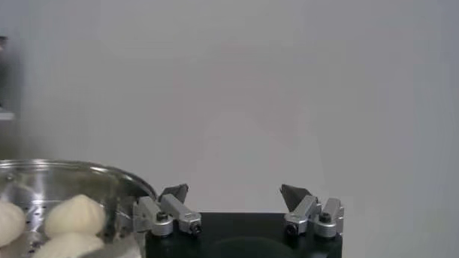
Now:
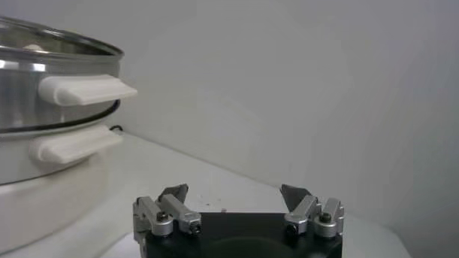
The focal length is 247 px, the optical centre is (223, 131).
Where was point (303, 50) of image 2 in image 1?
[372, 185]
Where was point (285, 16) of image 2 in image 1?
[344, 145]
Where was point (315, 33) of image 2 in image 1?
[386, 165]
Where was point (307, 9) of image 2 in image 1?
[372, 138]
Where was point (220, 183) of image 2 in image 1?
out of view
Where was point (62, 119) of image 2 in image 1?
out of view
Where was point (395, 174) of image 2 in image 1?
out of view
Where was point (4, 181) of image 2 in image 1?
out of view
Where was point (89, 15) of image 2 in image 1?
[149, 136]
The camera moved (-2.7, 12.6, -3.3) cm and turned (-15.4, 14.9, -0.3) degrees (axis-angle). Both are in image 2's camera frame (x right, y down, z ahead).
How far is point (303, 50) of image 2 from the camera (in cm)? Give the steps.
Match in image 1: (372, 185)
Lens distortion: small
Without the rotation = (372, 185) rotated by (15.4, -14.9, 0.3) degrees = (292, 116)
Shift in y = 116 - 50 = 66 px
Pixels from centre = 116 - 131 = -15 px
Depth = (focal length × move down - pixels from centre × move ahead) / shift = (247 × 12.6 - (-15) × (-3.3)) / 66 = (3112.2 - 49.5) / 66 = 3062.7 / 66 = 46.4 cm
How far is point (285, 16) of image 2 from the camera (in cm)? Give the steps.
Match in image 1: (344, 145)
Lens distortion: small
Without the rotation = (344, 145) rotated by (15.4, -14.9, 0.3) degrees = (273, 80)
Shift in y = 80 - 16 = 64 px
Pixels from centre = 80 - 131 = -51 px
Depth = (focal length × move down - pixels from centre × move ahead) / shift = (247 × 12.6 - (-51) × (-3.3)) / 64 = (3112.2 - 168.3) / 64 = 2943.9 / 64 = 46.0 cm
